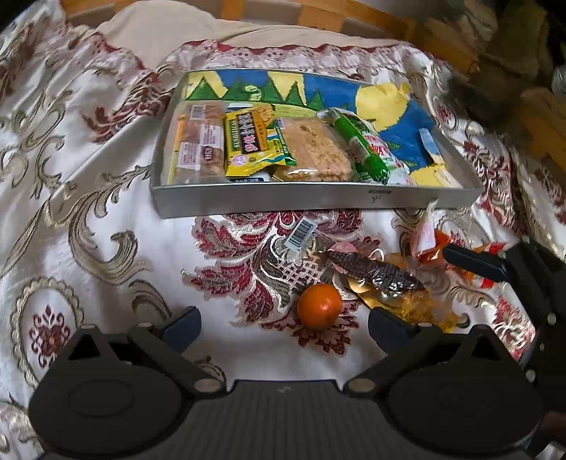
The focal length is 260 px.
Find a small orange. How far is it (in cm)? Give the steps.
Location: (319, 305)
Endpoints: (319, 283), (319, 330)
Size in pixels = 330 - 283 = 47 px
True size ≈ 3.3 cm
Depth = focal length · true size / size in pixels = 260 · 3.3 / 47 = 18.3 cm
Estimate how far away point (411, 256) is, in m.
0.217
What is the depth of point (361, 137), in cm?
23.8
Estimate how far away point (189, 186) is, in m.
0.176
